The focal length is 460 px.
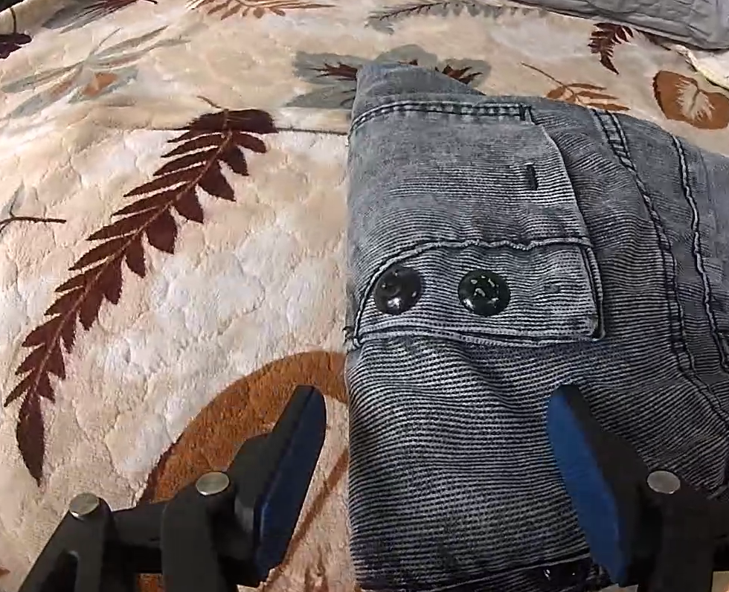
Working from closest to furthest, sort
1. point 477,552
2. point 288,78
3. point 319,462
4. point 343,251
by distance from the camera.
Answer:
point 477,552
point 319,462
point 343,251
point 288,78

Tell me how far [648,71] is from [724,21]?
0.158 m

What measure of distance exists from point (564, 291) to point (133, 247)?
181mm

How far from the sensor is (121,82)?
0.267 metres

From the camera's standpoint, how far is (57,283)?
0.176m

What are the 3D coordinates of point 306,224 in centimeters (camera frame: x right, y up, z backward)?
(-2.7, 3.3, -21.0)

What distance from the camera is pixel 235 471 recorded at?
0.275ft

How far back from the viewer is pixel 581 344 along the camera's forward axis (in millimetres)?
125

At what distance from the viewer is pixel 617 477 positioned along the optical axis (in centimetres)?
7.1

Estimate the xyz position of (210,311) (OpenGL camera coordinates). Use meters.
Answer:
(-0.063, -0.006, -0.178)

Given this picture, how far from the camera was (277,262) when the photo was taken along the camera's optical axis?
7.69 inches

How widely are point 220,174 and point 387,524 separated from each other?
0.613 ft

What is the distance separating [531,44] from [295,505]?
430 mm

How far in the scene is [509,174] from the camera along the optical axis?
15.5cm

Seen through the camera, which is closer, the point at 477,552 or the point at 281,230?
the point at 477,552

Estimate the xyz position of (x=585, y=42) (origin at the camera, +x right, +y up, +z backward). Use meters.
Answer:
(0.228, 0.273, -0.392)

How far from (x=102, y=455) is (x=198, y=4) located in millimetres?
391

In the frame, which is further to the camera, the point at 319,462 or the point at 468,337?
the point at 319,462

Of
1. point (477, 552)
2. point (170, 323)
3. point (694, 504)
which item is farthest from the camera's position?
point (170, 323)

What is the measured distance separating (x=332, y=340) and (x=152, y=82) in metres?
0.237

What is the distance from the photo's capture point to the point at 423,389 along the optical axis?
119mm

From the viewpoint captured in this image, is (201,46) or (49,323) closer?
(49,323)

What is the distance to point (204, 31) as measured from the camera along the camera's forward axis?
1.061 feet
